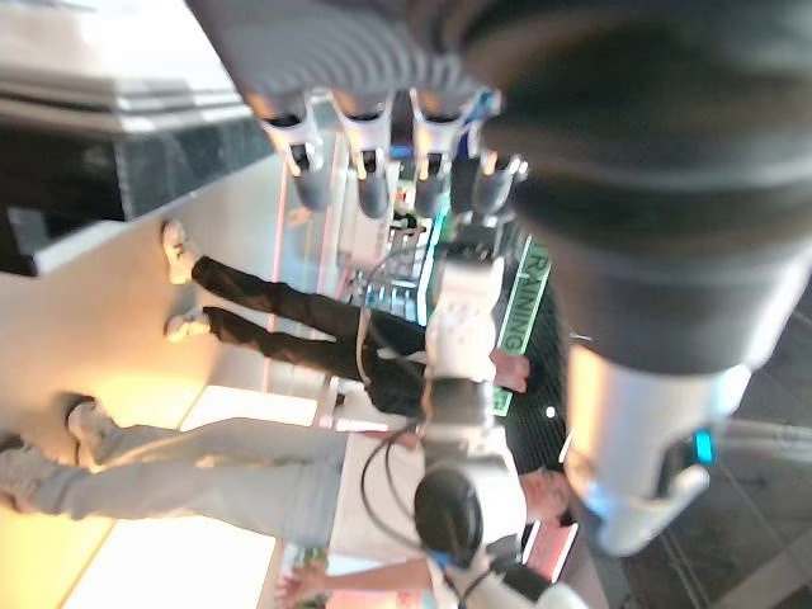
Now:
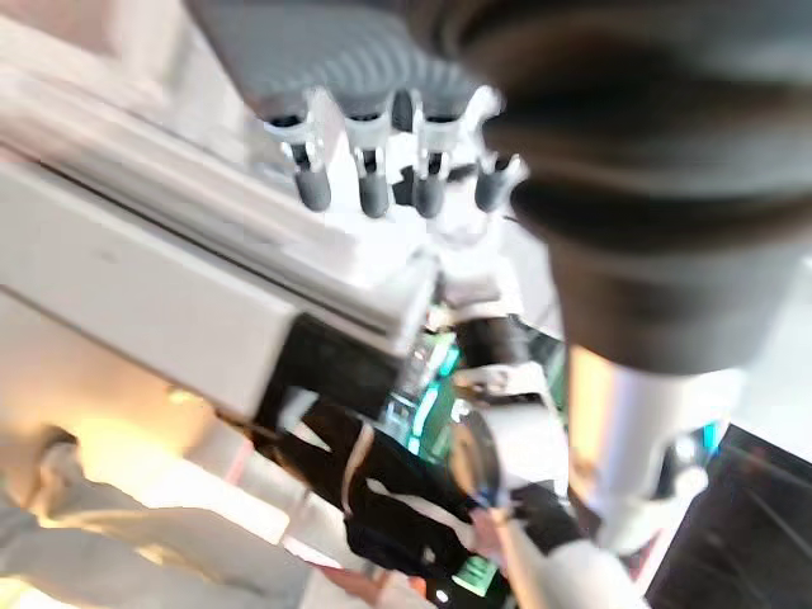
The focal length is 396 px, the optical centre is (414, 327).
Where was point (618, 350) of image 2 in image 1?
on the gripper
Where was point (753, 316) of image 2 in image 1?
on the gripper
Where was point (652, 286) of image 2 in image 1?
on the gripper
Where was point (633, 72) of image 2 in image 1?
on the gripper
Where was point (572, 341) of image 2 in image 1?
on the gripper
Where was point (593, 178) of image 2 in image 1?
on the gripper
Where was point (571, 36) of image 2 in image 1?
on the gripper
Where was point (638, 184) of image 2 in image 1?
on the gripper
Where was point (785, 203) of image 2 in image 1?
on the gripper
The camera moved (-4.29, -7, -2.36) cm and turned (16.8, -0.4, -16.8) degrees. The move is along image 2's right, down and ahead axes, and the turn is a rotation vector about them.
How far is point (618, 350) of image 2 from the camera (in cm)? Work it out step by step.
Same point in image 1: it moves with the camera, so can't triangulate
Depth by eye: about 8.1 cm
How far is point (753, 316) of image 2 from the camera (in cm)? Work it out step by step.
Same point in image 1: it moves with the camera, so can't triangulate
Depth by eye: about 6.8 cm
